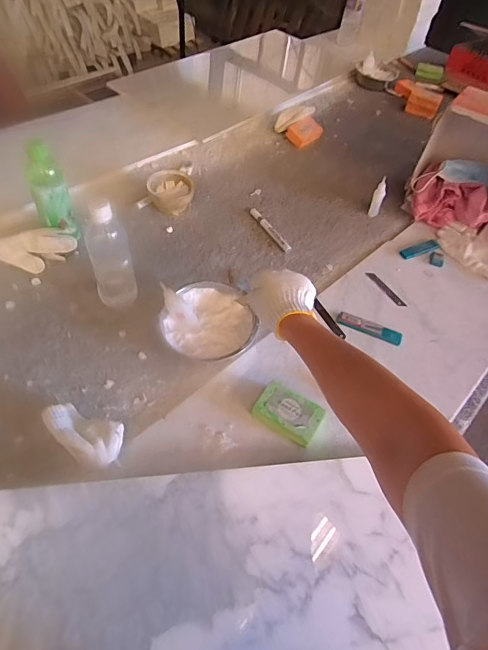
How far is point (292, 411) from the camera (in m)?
0.590
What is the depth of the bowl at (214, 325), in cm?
67.8
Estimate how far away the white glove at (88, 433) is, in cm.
55.4
